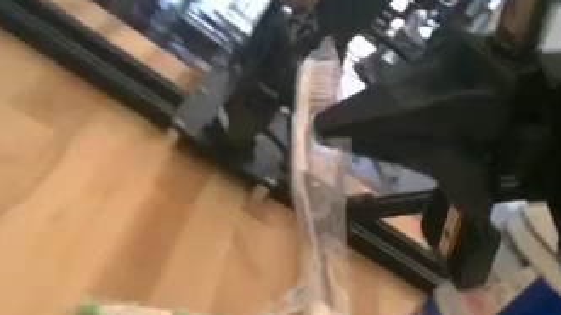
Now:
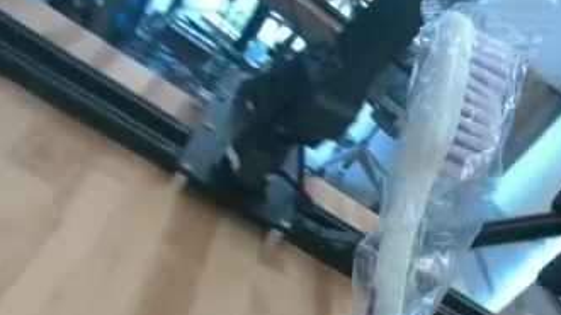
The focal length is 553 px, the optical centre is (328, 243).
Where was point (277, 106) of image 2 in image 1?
[259, 63]
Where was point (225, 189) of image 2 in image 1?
[215, 146]
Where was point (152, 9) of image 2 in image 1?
[166, 2]
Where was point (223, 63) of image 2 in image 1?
[234, 56]
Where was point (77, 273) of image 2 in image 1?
[73, 202]
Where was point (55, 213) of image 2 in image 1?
[56, 153]
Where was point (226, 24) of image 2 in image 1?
[236, 16]
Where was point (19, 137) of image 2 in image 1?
[26, 87]
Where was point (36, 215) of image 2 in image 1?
[39, 152]
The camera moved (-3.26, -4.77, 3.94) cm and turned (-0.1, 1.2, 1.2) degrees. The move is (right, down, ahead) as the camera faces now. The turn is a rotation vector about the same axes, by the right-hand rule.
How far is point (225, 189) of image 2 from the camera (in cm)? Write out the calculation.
Same point in image 1: (215, 146)
Lens distortion: small
With the camera's turn undone = (215, 146) rotated by (0.1, -1.2, -1.2) degrees = (201, 147)
Parallax in y = 147 - 189 = -42 px
Pixels from centre = 147 - 243 = -96 px
Depth = (focal length * move down - pixels from centre * move ahead) / parallax = (553 * (-4.77) - (-96) * 3.94) / (-42) = (-2637.81 - (-378.24)) / (-42) = -2259.57 / (-42) = 53.8 cm
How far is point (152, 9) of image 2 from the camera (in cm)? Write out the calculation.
Same point in image 1: (166, 2)
Lens distortion: small
With the camera's turn undone = (166, 2) rotated by (0.1, -1.2, -1.2) degrees = (148, 3)
Parallax in y = 3 - 9 = -6 px, too small to triangulate
Depth ~ 242.8 cm
